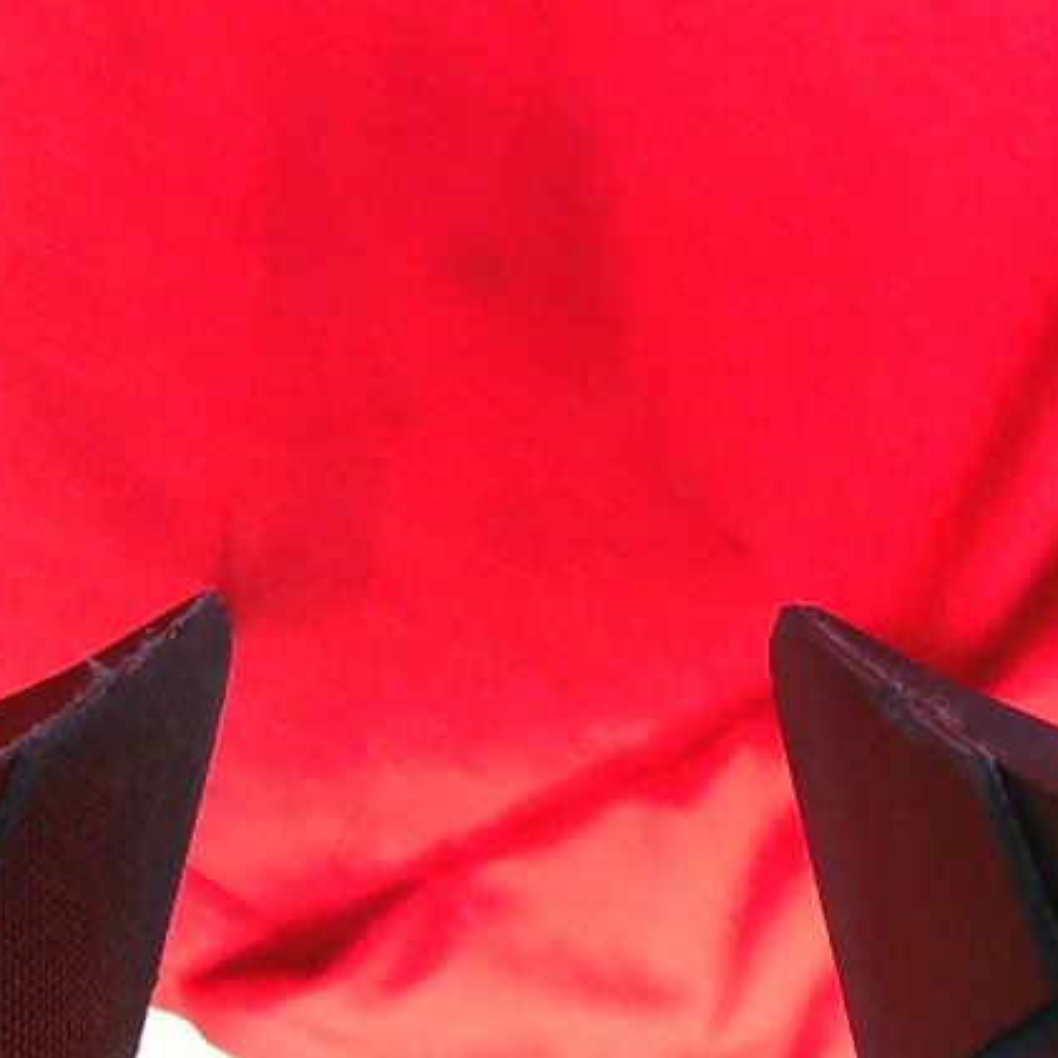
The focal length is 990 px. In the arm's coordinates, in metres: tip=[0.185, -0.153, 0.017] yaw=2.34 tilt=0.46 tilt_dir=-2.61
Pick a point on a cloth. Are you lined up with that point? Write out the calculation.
Cloth: at (523, 290)
Going straight down, the gripper lands at: (503, 601)
Error right in the picture ≈ 0.003 m
Error up in the picture ≈ 0.050 m
Picture right, in the arm's axes = (cos(yaw), sin(yaw)) = (cos(2.34), sin(2.34)) = (-0.696, 0.718)
Picture up, in the arm's axes = (-sin(yaw), cos(yaw)) = (-0.718, -0.696)
Move = error right × picture right + error up × picture up = 0.003 × (-0.696, 0.718) + 0.050 × (-0.718, -0.696) = (-0.038, -0.033) m
Target = tip + move = (0.185, -0.153) + (-0.038, -0.033) = (0.147, -0.186) m
Length of the move = √((-0.038)² + (-0.033)²) = 0.050 m
Lined up (within 0.02 m)? 0.050 ≥ 0.02, so no
